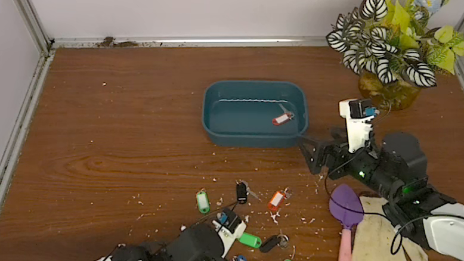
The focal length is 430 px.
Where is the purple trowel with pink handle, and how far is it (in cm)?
(347, 204), 90.8 cm
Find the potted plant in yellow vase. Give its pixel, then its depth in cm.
(389, 40), 91.0 cm
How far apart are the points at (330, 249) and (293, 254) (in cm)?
7.5
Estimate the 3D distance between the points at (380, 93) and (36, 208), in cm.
85.0
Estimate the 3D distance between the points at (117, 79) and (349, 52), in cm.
62.5
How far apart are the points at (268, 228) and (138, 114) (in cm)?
43.1
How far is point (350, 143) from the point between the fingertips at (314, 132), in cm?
10.3
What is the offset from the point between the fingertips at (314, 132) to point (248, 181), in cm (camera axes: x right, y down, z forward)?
-12.3, 12.3, 11.3
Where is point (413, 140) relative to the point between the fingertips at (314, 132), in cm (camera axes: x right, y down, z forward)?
11.8, -0.9, -17.8
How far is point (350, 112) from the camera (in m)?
0.760
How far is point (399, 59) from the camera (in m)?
0.913
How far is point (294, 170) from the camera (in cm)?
98.6
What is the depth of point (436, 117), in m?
1.081
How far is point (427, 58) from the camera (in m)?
0.919
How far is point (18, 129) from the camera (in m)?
1.124
